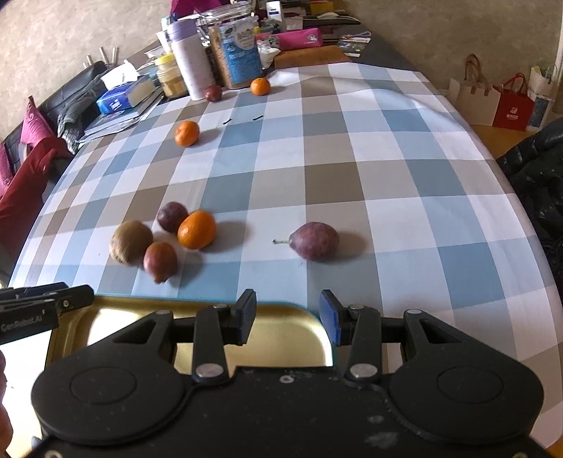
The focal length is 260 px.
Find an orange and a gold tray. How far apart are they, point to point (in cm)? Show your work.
Orange: at (196, 229), depth ≈ 24.1 cm
Gold tray: at (123, 311), depth ≈ 22.3 cm
Offset across the image ≈ 11.8 cm
Depth offset = 24.1 - 22.3 = 1.8 cm
Straight-line distance = sqrt(offset across the image^2 + depth offset^2) = sqrt(11.8^2 + 1.8^2) = 11.9 cm
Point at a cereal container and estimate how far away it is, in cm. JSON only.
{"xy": [239, 53], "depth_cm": 42.2}
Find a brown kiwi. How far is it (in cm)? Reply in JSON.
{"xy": [131, 241], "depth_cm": 23.7}
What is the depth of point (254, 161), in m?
0.333
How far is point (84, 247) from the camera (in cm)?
30.0
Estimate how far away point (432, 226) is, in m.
0.236
